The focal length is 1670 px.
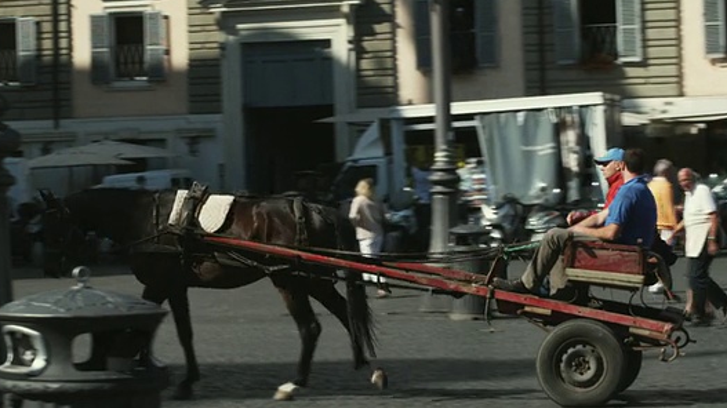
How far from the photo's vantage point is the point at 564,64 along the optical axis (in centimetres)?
3705

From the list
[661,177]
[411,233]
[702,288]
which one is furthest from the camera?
[411,233]

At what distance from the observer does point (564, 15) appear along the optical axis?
36.8 metres

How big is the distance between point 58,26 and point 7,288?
109 ft

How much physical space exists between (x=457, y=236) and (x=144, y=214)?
20.2 feet

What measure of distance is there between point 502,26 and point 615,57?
2599 millimetres

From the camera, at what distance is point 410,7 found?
124ft

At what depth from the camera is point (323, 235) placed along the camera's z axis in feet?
41.9

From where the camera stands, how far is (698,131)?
34994 millimetres

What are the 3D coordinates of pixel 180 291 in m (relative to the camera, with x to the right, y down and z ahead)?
(-1.40, 0.67, 12.74)

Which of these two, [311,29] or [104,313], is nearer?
[104,313]

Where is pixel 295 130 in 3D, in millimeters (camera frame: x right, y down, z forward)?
(-1648, -1800, 40680)

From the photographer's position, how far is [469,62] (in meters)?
37.5

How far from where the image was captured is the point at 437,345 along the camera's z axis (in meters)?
15.8

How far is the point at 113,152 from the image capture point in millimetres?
36197

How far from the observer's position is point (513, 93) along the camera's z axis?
122 ft

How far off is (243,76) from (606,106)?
37.4 feet

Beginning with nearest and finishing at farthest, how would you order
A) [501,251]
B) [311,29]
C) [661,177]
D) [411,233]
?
[501,251]
[661,177]
[411,233]
[311,29]

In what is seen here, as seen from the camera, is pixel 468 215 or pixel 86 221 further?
pixel 468 215

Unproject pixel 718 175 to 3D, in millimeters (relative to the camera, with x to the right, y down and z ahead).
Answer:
(6937, -553, 32797)

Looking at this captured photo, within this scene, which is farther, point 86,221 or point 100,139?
point 100,139

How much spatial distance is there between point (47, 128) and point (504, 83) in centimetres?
1092

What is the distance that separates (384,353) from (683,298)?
6540 mm
